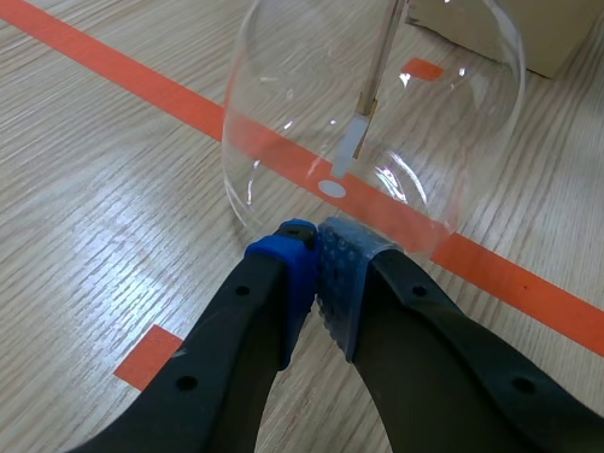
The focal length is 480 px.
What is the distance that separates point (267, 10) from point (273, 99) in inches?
3.39

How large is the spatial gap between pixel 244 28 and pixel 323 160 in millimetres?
110

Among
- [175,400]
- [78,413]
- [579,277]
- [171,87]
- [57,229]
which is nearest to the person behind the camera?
[175,400]

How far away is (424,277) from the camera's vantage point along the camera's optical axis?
95 millimetres

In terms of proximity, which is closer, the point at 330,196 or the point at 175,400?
the point at 175,400

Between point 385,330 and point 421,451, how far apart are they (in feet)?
0.073

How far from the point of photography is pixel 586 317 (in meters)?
0.182

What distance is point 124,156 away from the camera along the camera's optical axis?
19.6 cm

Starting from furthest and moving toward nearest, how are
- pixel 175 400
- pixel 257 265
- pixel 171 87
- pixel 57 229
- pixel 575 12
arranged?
pixel 575 12 → pixel 171 87 → pixel 57 229 → pixel 257 265 → pixel 175 400

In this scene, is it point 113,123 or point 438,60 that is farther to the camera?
point 438,60

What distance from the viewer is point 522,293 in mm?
184

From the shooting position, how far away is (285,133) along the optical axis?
0.711ft

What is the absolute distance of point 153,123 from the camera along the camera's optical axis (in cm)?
21.0

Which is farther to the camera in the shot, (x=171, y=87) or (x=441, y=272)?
(x=171, y=87)

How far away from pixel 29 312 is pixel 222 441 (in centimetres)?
11.8

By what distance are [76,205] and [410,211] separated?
0.441 feet

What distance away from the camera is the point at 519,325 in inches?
6.91

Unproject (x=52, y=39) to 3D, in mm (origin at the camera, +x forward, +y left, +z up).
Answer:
(237, 130, 98)

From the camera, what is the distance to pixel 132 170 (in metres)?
0.192

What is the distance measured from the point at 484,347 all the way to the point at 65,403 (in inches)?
4.70

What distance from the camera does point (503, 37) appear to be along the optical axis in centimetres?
28.0

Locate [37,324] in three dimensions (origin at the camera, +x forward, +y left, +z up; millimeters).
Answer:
(148, 85, -32)

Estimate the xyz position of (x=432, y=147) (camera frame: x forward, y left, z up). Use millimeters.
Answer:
(229, -62, 38)
